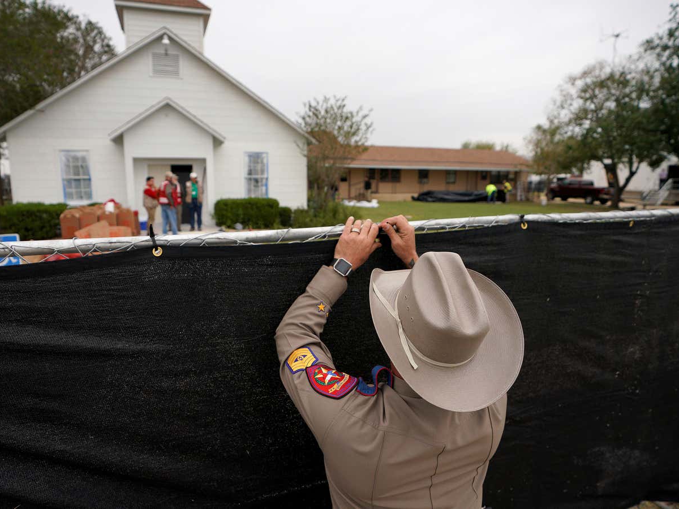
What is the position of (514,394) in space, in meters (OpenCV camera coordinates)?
(0.91, 0.74, 2.32)

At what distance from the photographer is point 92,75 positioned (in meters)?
13.7

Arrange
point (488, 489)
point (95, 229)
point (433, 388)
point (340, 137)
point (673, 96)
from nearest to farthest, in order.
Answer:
1. point (433, 388)
2. point (488, 489)
3. point (95, 229)
4. point (340, 137)
5. point (673, 96)

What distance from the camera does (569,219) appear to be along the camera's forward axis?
95.2 inches

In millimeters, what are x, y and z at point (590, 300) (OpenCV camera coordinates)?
(1394, 258, 2494)

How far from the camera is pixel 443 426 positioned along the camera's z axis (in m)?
1.30

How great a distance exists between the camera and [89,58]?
29.6 metres

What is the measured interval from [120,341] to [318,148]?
54.3 ft

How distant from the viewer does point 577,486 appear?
2671mm

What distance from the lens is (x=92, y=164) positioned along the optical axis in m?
14.1

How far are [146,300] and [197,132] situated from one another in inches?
567

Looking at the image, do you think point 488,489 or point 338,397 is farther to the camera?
point 488,489

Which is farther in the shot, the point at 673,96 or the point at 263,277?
the point at 673,96

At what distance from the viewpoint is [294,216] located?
1564 cm

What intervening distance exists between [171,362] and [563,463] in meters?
2.37

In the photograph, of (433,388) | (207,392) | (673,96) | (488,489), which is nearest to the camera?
(433,388)

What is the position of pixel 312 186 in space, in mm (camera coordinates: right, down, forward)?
(-1459, -3555, 22235)

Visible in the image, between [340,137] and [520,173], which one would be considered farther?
[520,173]

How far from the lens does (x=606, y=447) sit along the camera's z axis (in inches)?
107

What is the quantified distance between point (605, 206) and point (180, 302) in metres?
38.5

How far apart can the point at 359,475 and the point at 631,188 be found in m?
58.6

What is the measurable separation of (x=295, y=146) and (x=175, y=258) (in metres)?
15.6

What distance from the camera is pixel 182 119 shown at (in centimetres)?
1414
